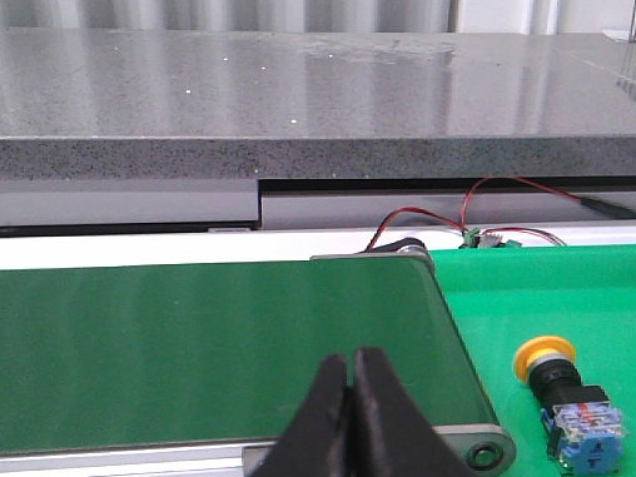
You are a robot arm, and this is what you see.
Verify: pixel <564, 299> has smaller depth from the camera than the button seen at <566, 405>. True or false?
False.
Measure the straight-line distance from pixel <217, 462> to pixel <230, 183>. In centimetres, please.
34.7 centimeters.
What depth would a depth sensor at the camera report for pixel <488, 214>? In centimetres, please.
59.3 centimeters.
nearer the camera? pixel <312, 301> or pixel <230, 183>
Pixel <312, 301>.
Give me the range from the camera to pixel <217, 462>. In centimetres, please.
25.9 centimeters.
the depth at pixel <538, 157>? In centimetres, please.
55.2 centimeters.
